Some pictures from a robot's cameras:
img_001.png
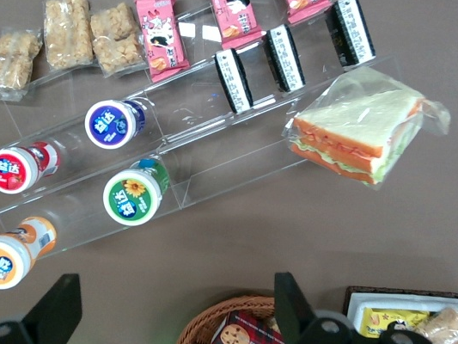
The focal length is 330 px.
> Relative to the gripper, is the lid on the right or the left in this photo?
left
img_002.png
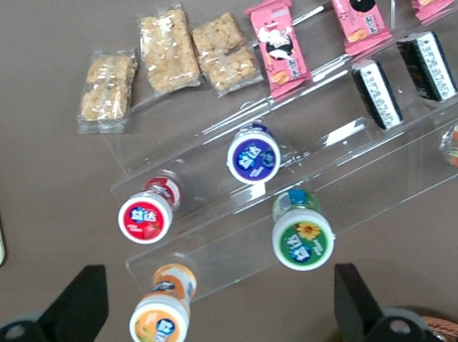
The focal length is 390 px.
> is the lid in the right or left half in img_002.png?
right
